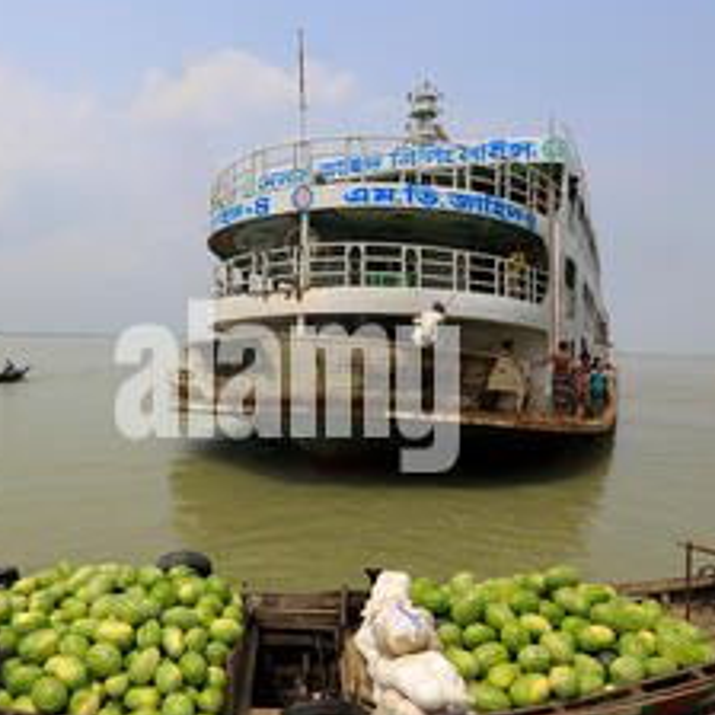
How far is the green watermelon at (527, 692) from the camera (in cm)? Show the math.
Endpoints: (509, 690), (550, 690)
True size ≈ 26.9 cm
Size in pixels = 550 − 509 = 41 px
Focal length ≈ 640 px
Depth = focal length × true size / size in pixels = 640 × 26.9 / 41 = 419.9 cm
